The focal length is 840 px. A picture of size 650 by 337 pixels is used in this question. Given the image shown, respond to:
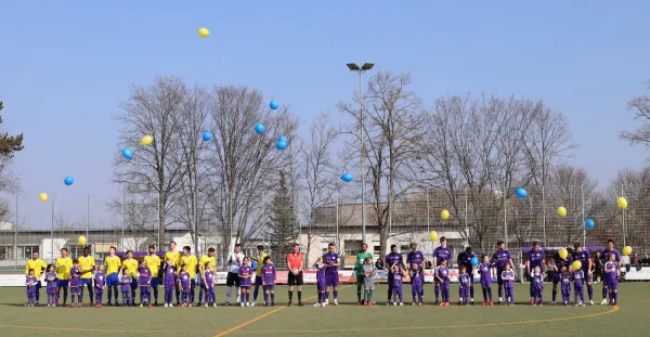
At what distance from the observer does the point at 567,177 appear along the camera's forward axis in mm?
73750

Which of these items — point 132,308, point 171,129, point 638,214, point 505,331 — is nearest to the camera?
point 505,331

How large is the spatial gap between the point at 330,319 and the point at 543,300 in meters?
9.04

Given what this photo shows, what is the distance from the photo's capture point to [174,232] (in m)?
47.5

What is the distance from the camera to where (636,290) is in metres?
30.6

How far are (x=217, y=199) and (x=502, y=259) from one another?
2356cm

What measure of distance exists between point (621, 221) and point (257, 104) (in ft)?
79.8

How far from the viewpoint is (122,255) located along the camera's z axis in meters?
39.8

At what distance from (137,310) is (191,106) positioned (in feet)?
101

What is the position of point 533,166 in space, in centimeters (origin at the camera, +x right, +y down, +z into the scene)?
(1361, -14, 5497)

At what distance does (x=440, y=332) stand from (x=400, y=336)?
1.11 metres

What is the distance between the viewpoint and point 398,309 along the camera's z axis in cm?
2203

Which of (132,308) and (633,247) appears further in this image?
(633,247)

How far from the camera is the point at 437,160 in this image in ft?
175

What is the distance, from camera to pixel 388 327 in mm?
16703

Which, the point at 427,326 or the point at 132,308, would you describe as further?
the point at 132,308

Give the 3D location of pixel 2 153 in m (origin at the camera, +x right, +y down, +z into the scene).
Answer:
(-19.53, -0.92, 51.06)

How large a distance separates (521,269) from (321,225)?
10.1 meters

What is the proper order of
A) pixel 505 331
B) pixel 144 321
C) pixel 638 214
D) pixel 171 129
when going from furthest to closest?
pixel 171 129 > pixel 638 214 > pixel 144 321 > pixel 505 331

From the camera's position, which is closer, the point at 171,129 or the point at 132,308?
the point at 132,308

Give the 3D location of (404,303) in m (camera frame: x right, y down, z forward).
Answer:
(2.34, 3.98, 24.77)

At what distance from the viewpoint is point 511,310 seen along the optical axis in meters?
21.0

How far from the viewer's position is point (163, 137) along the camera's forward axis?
50969 mm
